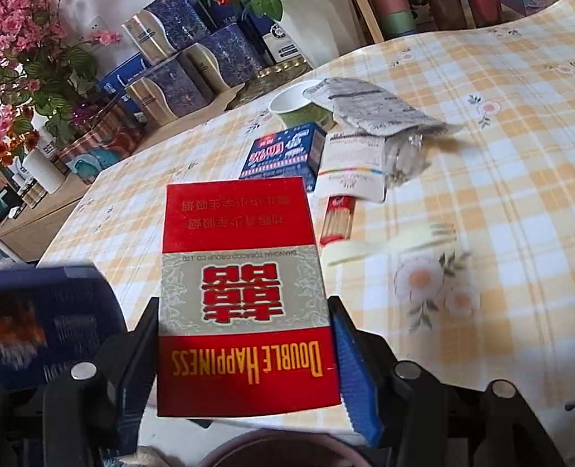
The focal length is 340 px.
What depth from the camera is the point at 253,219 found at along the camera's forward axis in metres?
0.127

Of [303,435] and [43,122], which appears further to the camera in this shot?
[43,122]

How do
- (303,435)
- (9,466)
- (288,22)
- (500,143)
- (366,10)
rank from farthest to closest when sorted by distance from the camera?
(288,22) > (366,10) > (303,435) > (500,143) > (9,466)

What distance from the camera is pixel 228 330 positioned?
104mm

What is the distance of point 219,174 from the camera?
1.602ft

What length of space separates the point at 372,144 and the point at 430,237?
13.3 centimetres

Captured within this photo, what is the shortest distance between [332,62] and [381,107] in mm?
272

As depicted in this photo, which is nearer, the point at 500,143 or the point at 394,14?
the point at 500,143

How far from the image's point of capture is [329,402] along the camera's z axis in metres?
0.097

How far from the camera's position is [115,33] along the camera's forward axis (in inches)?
31.20

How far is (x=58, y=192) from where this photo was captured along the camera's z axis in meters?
1.129

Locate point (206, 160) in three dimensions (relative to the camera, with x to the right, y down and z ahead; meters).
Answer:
(-0.132, -0.122, 0.548)

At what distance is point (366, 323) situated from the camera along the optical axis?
237 mm

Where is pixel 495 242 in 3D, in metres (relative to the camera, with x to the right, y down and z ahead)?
(0.161, 0.008, 0.229)

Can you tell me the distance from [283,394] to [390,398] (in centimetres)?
3.5

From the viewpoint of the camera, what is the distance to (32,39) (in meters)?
0.717

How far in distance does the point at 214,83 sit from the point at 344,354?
3.035 feet

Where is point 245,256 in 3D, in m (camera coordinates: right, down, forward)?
(-0.014, 0.008, 0.118)

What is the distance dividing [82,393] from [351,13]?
2.266 ft

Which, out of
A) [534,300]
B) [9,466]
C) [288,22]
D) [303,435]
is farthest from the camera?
[288,22]

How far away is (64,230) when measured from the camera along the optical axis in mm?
665

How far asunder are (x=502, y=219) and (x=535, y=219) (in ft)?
0.097

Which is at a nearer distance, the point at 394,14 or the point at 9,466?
the point at 9,466
